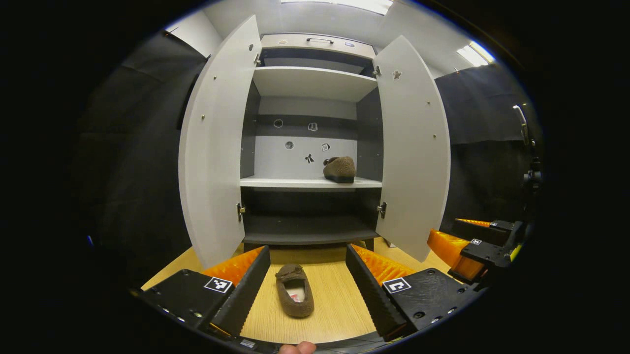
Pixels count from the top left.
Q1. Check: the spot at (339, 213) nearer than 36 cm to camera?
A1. Nope

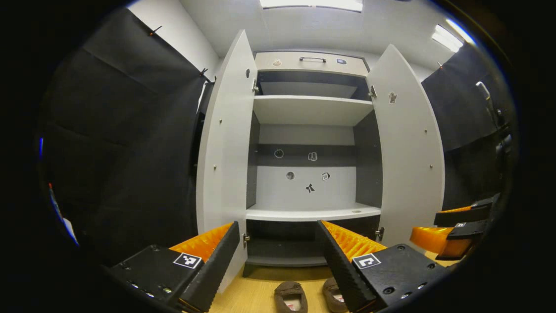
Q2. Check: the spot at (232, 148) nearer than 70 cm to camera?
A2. Yep

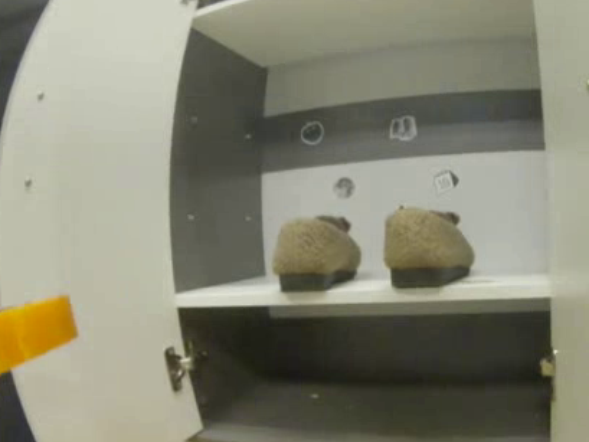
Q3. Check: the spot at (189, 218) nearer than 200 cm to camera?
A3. Yep

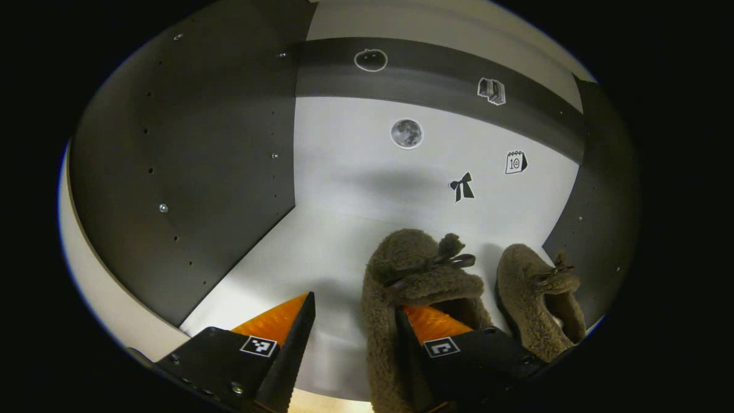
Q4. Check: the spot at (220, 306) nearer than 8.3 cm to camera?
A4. Nope

